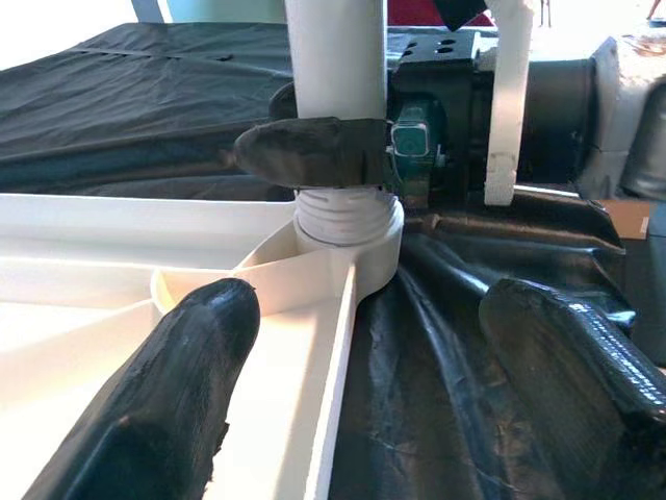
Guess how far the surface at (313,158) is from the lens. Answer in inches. 5.8 in
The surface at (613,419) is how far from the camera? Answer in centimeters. 6.1 cm
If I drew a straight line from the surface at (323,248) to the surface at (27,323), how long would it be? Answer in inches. 5.9 in
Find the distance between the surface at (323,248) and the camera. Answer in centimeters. 20.3 cm
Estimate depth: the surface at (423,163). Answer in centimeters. 14.8 cm
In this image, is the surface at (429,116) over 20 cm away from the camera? no
